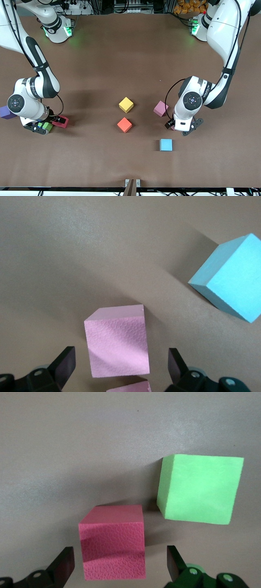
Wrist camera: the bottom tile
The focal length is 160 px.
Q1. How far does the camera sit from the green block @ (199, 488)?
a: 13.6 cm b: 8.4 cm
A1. a

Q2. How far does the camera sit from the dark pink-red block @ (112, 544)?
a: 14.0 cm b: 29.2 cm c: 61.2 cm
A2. a

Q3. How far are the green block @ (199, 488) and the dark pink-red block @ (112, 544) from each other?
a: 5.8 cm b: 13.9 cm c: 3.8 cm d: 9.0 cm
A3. d

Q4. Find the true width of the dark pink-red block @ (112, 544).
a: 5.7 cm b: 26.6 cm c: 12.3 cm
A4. a

